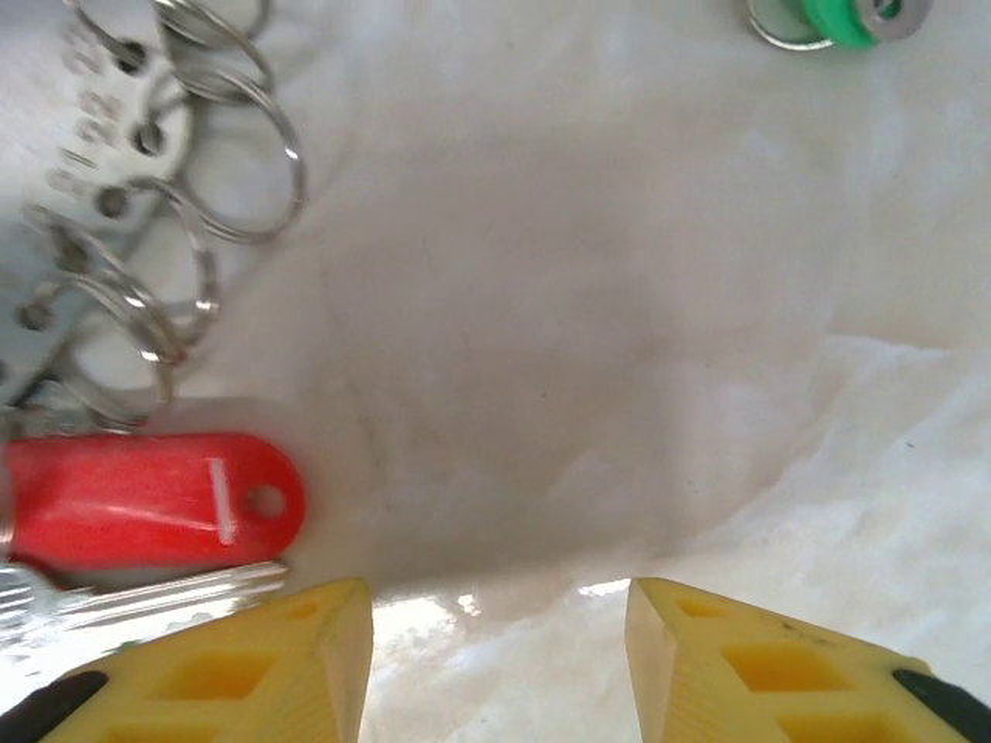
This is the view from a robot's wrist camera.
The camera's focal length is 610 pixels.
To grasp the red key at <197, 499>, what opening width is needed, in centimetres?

2.0 centimetres

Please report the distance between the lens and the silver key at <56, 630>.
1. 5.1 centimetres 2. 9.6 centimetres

2

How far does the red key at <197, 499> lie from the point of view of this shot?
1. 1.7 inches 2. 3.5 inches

2

